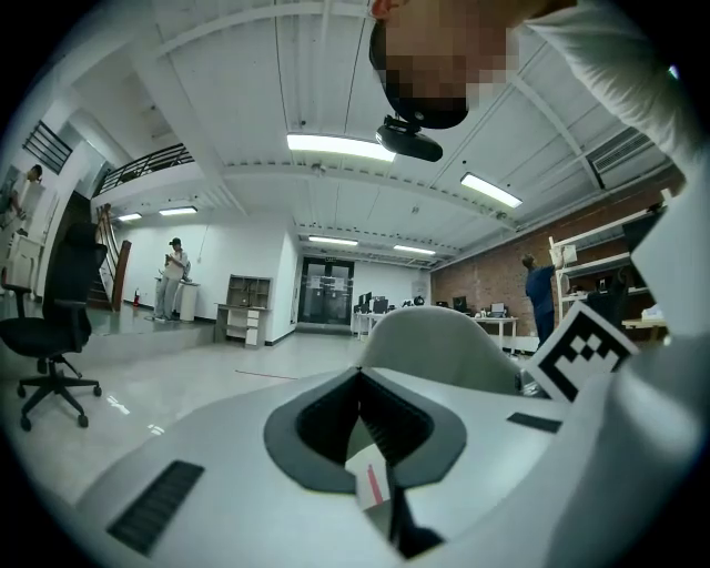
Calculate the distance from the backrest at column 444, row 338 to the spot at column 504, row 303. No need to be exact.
Approx. 440 centimeters.
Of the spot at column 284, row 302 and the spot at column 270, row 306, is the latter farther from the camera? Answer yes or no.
No.
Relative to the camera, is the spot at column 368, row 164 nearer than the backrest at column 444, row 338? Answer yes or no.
No.
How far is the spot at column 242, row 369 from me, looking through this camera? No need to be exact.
Approx. 169 centimeters.
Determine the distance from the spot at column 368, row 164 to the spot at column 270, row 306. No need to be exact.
Approx. 302 centimeters.
